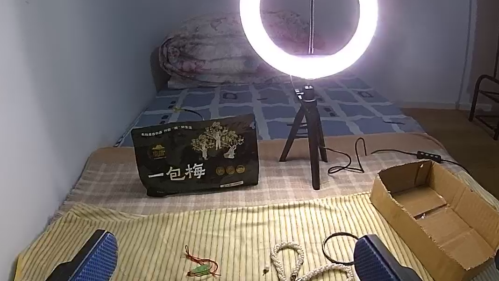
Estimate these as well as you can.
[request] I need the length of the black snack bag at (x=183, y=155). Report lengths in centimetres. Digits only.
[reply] 23.5
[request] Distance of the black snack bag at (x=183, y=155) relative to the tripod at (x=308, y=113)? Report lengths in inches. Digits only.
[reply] 10.1
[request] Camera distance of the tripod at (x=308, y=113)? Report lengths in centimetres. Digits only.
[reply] 55.3
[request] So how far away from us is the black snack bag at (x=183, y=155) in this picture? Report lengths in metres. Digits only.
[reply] 0.544
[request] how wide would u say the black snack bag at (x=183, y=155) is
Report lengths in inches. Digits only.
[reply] 5.5
